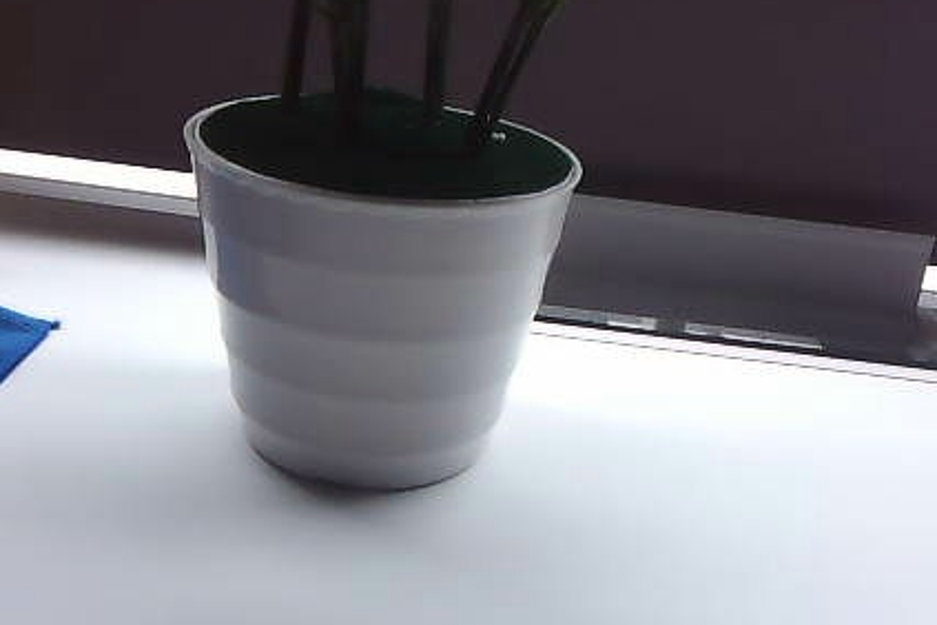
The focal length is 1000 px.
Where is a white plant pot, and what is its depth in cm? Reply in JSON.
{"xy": [377, 315], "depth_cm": 36.6}
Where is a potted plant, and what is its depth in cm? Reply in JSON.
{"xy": [382, 227], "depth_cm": 34.5}
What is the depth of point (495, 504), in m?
0.416
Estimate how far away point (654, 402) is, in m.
0.520
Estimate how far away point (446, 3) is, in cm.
39.1
